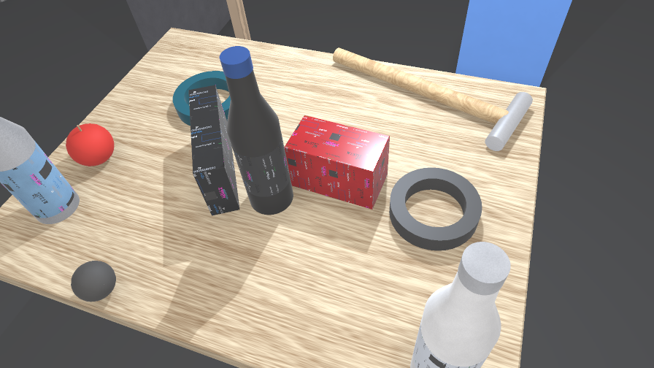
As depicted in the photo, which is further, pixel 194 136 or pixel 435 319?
pixel 194 136

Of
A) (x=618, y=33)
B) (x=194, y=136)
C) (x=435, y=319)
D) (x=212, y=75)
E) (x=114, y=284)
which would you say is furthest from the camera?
(x=618, y=33)

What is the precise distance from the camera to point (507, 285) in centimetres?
52.7

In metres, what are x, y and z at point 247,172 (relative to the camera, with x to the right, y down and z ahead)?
(-0.094, -0.013, 0.547)

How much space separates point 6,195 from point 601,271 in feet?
6.806

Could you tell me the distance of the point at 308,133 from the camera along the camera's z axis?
591mm

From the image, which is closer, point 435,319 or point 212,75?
point 435,319

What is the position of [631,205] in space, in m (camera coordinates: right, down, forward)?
(1.014, 0.072, 1.526)

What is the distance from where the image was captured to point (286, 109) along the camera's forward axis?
73.7cm

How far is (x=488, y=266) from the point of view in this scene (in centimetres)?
29.1

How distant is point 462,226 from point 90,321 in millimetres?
1269

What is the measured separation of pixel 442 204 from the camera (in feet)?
1.981

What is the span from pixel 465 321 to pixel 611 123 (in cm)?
177.8

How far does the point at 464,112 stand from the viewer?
699mm

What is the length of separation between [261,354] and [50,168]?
0.359 metres

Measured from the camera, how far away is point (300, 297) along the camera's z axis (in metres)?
0.534

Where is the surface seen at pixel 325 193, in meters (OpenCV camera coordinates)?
(-0.002, 0.013, 0.620)

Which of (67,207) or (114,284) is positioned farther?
(67,207)

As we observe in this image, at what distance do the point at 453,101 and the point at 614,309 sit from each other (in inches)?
39.53

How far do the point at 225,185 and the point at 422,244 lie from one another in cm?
25.4

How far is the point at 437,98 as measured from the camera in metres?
0.711

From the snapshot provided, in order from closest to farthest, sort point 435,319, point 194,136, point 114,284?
point 435,319 → point 114,284 → point 194,136

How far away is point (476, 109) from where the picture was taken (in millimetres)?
682
